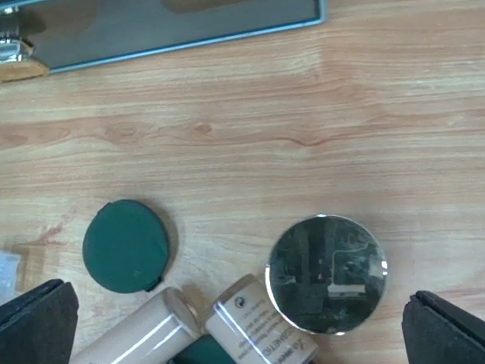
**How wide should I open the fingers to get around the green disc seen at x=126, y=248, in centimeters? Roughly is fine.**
I'd estimate 5 centimeters.

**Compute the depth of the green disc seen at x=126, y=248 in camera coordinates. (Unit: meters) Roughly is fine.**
Depth: 0.31 meters.

